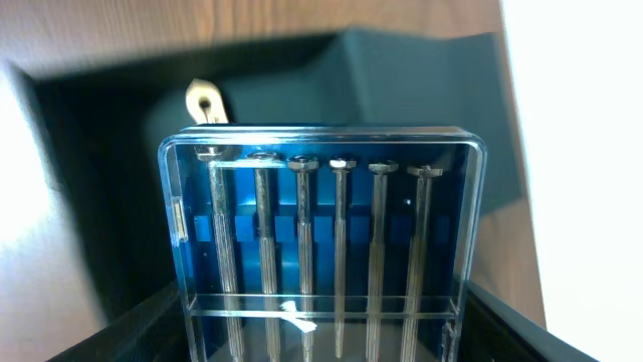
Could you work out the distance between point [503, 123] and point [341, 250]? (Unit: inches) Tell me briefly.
The straight-line distance between point [503, 123] and point [341, 250] is 14 inches.
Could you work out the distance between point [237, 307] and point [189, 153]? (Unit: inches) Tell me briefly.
The straight-line distance between point [237, 307] and point [189, 153] is 2 inches.
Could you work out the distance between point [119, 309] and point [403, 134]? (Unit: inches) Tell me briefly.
The straight-line distance between point [119, 309] and point [403, 134] is 10 inches.
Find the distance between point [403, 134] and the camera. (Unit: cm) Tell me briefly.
From where the picture was taken, point [403, 134] is about 8 centimetres away.
